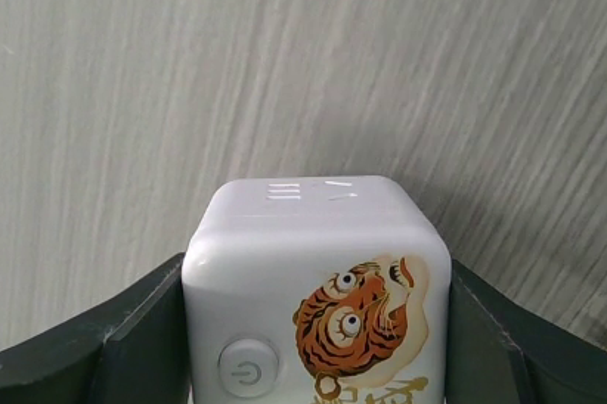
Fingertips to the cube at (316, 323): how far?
0.035 meters
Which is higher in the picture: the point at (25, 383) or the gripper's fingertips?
the gripper's fingertips
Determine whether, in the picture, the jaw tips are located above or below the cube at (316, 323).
above
